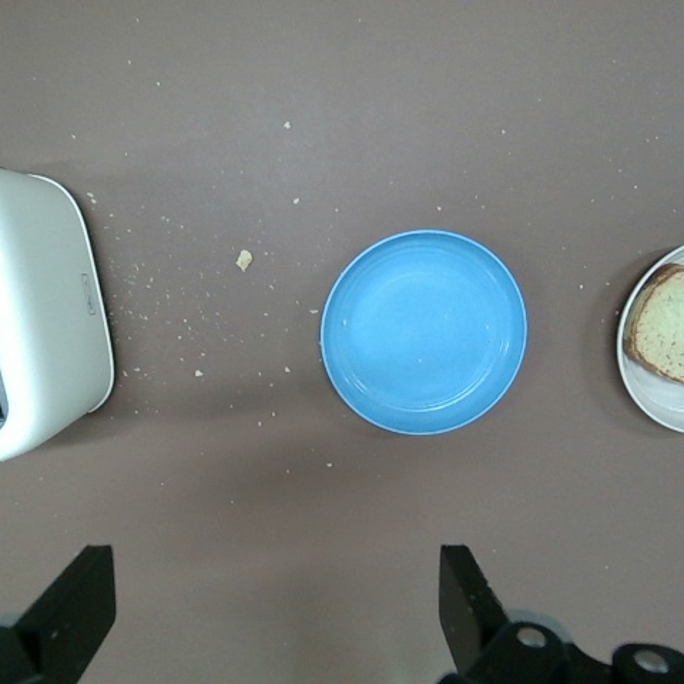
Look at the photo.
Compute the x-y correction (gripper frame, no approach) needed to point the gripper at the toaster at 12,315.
20.2 centimetres to the left / 6.5 centimetres up
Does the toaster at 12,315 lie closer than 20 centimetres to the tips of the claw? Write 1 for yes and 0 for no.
0
